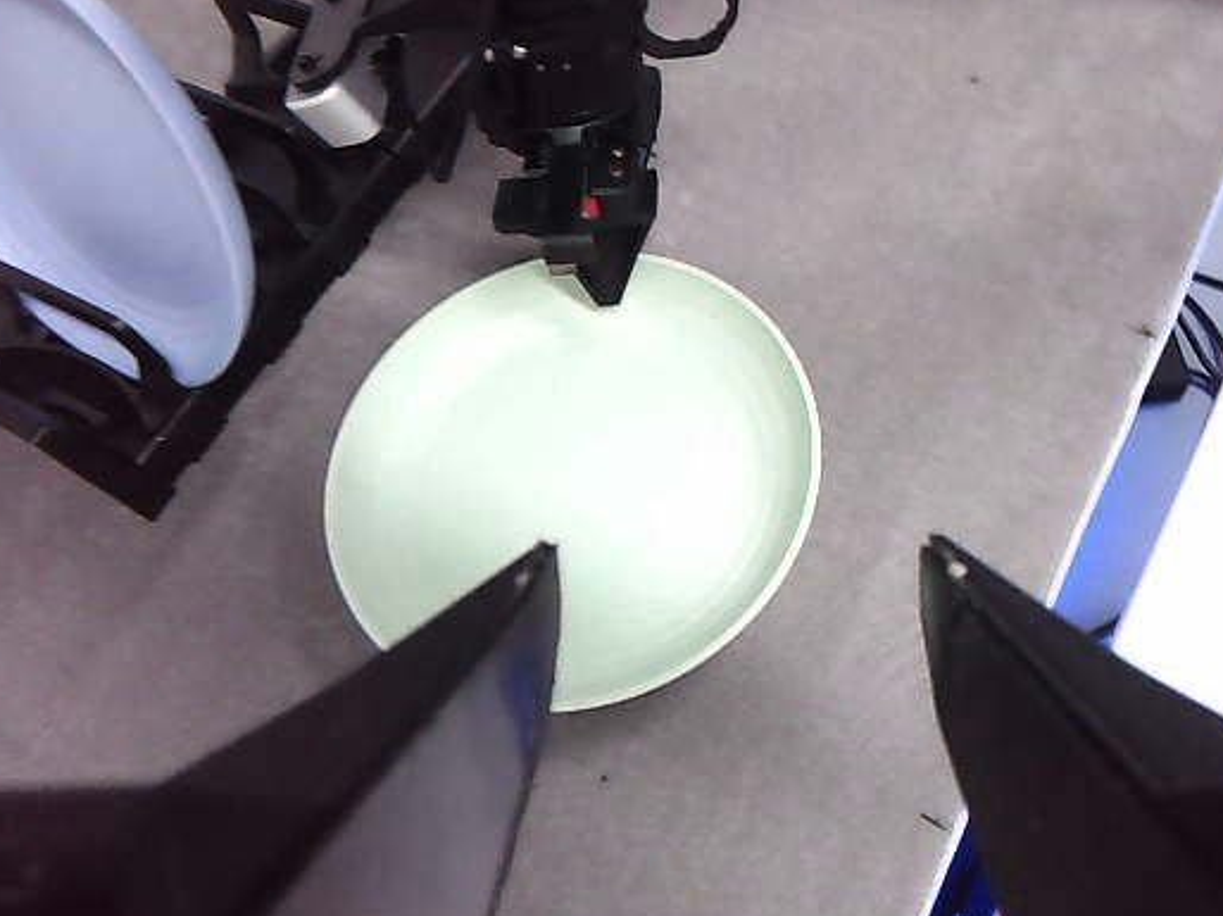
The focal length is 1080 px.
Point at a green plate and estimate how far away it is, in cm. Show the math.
Location: (584, 477)
Edges: (361, 389), (795, 554)
Span in the image = sqrt((795 - 361)^2 + (554 - 389)^2) = 464 px
True span: about 19.8 cm
Distance from the camera = focal length * true span / span in the image = 1080 * 19.8 / 464 = 46.1 cm
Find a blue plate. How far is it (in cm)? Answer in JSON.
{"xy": [82, 143], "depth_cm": 45.1}
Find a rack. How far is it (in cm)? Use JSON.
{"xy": [105, 431], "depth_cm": 46.9}
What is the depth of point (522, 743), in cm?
11.3
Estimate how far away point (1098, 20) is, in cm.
54.8
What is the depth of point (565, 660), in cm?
41.2
